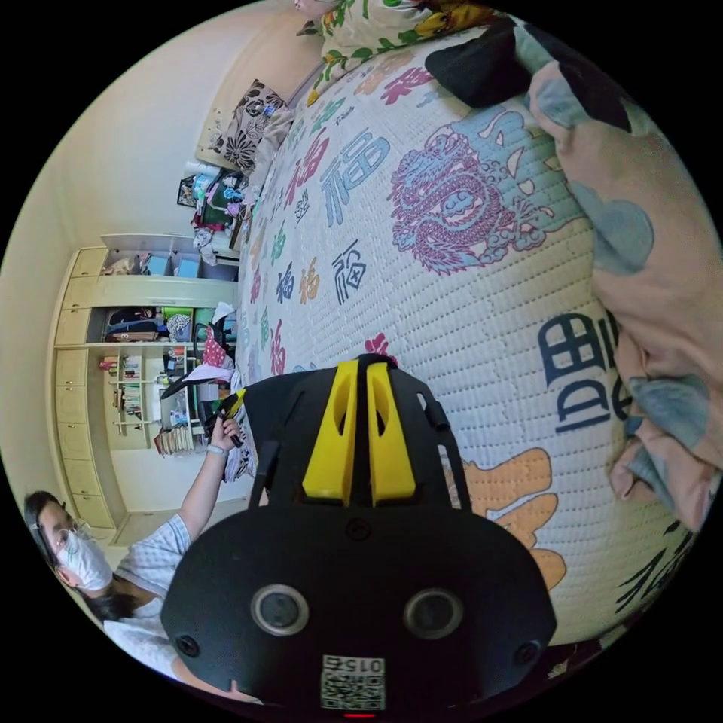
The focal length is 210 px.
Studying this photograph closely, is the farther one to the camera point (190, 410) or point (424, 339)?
point (190, 410)

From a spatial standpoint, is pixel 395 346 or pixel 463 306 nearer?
pixel 463 306

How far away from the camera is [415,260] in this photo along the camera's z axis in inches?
5.97

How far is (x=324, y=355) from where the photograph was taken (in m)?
0.26

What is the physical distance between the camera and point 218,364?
3.978 feet

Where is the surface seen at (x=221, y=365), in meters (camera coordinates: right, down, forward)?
(-0.931, -0.013, 1.222)

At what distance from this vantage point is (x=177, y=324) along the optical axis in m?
1.81

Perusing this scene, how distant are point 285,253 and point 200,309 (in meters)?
2.42

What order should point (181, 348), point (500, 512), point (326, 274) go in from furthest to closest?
point (181, 348)
point (326, 274)
point (500, 512)

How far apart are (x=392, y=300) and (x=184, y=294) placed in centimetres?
275.5

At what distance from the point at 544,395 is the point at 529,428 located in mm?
21

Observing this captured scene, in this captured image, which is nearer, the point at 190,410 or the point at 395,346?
the point at 395,346

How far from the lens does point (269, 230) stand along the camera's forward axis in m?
0.51

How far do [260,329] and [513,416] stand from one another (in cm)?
56.7

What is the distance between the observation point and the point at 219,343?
3.873 ft

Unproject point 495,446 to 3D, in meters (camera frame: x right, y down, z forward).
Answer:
(0.083, 0.049, 0.111)

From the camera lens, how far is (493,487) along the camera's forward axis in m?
0.11

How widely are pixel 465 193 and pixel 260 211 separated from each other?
970 mm

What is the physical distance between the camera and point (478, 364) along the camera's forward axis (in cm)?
12.0

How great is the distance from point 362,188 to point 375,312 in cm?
15.8

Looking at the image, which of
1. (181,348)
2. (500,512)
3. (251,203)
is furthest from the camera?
(181,348)

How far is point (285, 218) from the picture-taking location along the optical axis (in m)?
0.39

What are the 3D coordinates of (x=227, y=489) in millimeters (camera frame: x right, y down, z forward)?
(-1841, 1671, 2283)
